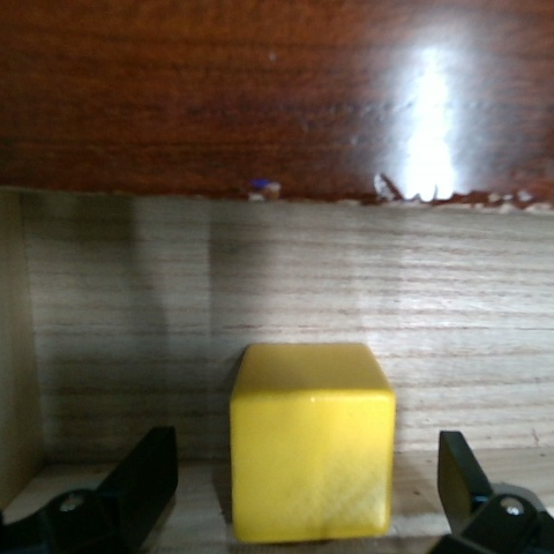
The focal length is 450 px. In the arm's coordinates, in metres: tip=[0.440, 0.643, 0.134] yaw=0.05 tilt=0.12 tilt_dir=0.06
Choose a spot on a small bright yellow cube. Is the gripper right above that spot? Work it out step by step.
Small bright yellow cube: at (313, 439)
Going straight down, the gripper lands at: (311, 441)
Gap right in the image ≈ -0.001 m
Gap up in the image ≈ 0.015 m
Image right, in the arm's axes = (cos(yaw), sin(yaw)) = (cos(0.05), sin(0.05)) = (0.999, 0.050)
Image up, in the arm's axes = (-sin(yaw), cos(yaw)) = (-0.050, 0.999)
Move = gap right · image right + gap up · image up = -0.001 · (0.999, 0.050) + 0.015 · (-0.050, 0.999) = (-0.002, 0.015) m
Goal = tip + move = (0.440, 0.643) + (-0.002, 0.015) = (0.438, 0.658) m
Distance to move = √((-0.002)² + 0.015²) = 0.015 m
Lined up (within 0.02 m)? 0.015 < 0.02, so yes
